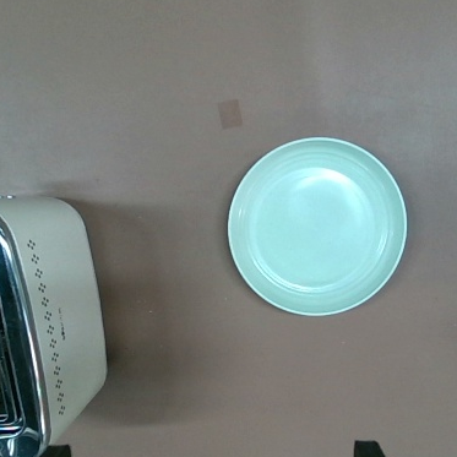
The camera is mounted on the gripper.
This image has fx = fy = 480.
**Question:** Would the mint-green plate located at x=317, y=213 appear on the right or left if this photo were shown unmirrored?
**Answer:** right

**Question:** If I flick the mint-green plate located at x=317, y=213 sideways toward whichever left-or-right border of the image is closest, does it go left or right?
**Answer:** right

